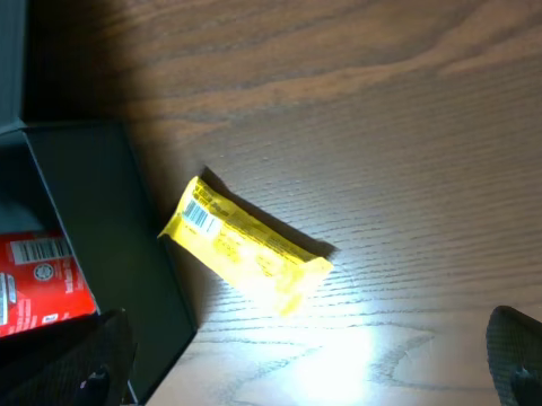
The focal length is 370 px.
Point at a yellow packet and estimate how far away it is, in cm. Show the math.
Position in the image: (256, 259)
Edge pixels: (177, 207), (311, 293)
Span in pixels = √((311 - 177)² + (293 - 207)²) = 159 px
Real span ≈ 11.4 cm
Depth = focal length · real span / span in pixels = 370 · 11.4 / 159 = 26.5 cm
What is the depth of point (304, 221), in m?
0.26
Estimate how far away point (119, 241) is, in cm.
23.8
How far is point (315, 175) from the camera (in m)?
0.25
